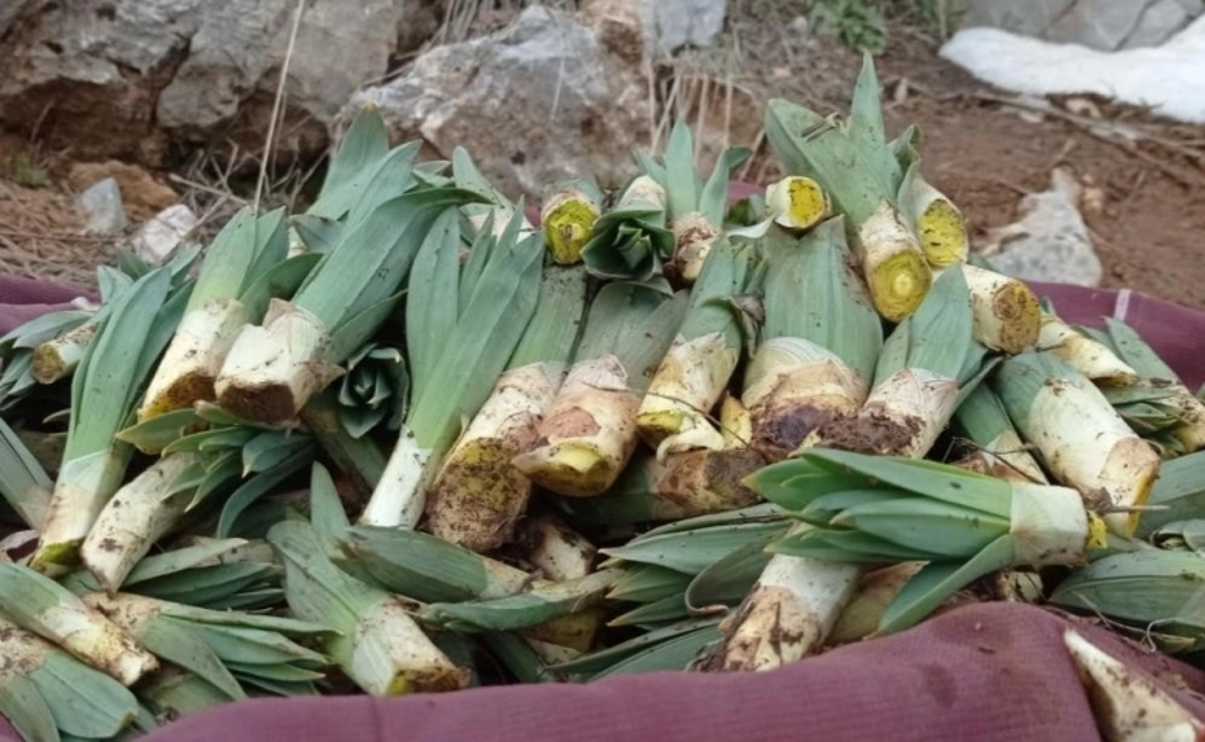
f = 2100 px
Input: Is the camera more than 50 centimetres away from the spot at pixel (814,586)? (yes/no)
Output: yes
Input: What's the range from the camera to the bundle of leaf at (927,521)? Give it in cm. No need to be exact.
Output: 95 centimetres
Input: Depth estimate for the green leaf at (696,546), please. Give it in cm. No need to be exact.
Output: 103 centimetres
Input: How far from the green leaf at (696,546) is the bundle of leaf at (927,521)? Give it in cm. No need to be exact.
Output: 13 centimetres
